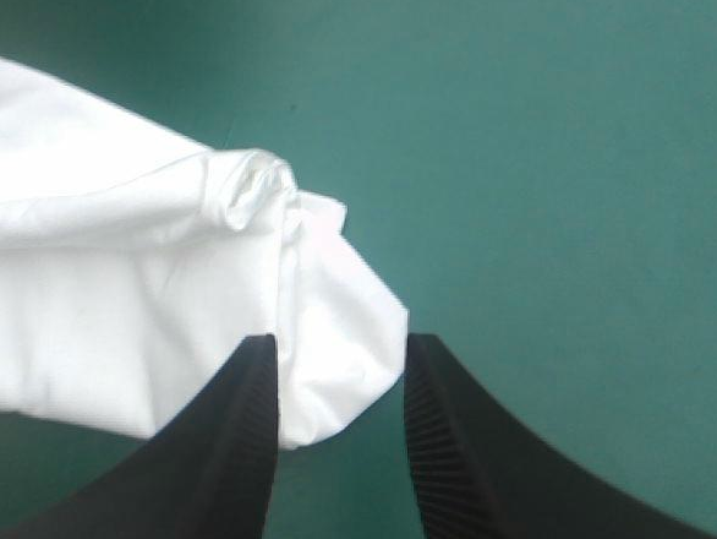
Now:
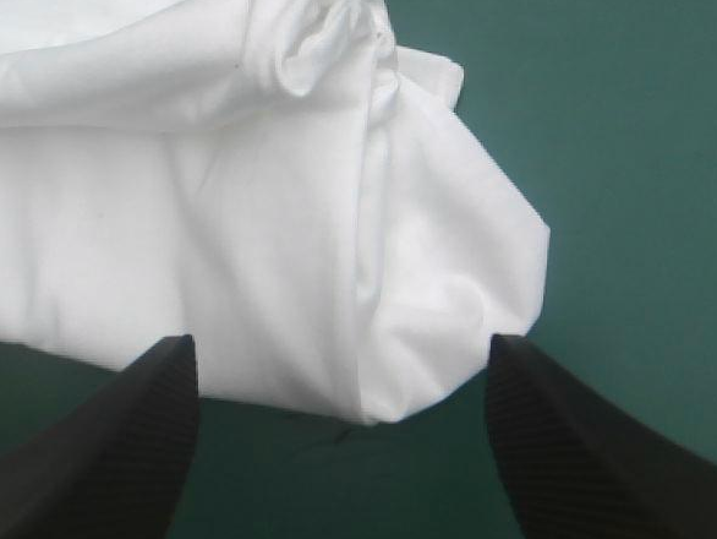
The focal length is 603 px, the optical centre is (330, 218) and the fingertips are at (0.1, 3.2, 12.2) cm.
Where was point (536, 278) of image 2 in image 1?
[400, 344]
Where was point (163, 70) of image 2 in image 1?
[145, 209]
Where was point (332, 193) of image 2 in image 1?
[259, 289]
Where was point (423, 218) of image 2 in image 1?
[323, 305]
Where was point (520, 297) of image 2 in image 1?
[390, 357]
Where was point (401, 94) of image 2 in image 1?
[304, 224]
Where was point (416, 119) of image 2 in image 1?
[315, 239]
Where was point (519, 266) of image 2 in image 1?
[389, 336]
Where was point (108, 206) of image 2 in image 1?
[90, 302]
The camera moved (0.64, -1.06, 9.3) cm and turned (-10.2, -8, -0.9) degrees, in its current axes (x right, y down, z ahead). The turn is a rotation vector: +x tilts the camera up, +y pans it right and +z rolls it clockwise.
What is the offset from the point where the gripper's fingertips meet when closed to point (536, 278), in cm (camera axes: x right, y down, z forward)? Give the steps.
In image 1: (400, 344)
Lens distortion: small
With the camera's turn undone = (400, 344) rotated by (10.2, 8, 0.9) degrees = (484, 238)
Disparity in x = 484 − 536 = -52 px
Pixels from centre = 484 − 330 = 154 px
Depth = (focal length × move right − pixels from centre × move ahead) / disparity = (603 × 0.64 − 154 × 9.3) / (-52) = (385.92 − 1432.2) / (-52) = -1046.28 / (-52) = 20.1 cm
Right of the camera = (x − centre x) × depth / focal length = (536 − 330) × 20.1 / 603 = 6.9 cm
Down from the camera = (y − centre y) × depth / focal length = (278 − 218) × 20.1 / 603 = 2.0 cm
Offset = (right, down, depth) − fingertips = (6.9, 2.0, 20.1) − (0.1, 3.2, 12.2) = (6.8, -1.2, 7.9) cm
Between the fingers? no
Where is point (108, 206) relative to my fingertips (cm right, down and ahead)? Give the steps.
In image 1: (90, 302)
Lens distortion: small
With the camera's turn undone = (90, 302) rotated by (10.2, 8, 0.9) degrees = (184, 190)
Disparity in x = 184 − 108 = 76 px
Pixels from centre = 184 − 330 = -146 px
Depth = (focal length × move right − pixels from centre × move ahead) / disparity = (603 × 0.64 − (-146) × 9.3) / 76 = (385.92 − (-1357.8)) / 76 = 1743.72 / 76 = 22.9 cm
Right of the camera = (x − centre x) × depth / focal length = (108 − 330) × 22.9 / 603 = -8.4 cm
Down from the camera = (y − centre y) × depth / focal length = (206 − 218) × 22.9 / 603 = -0.5 cm
Offset = (right, down, depth) − fingertips = (-8.4, -0.5, 22.9) − (0.1, 3.2, 12.2) = (-8.5, -3.7, 10.7) cm
Between the fingers? no
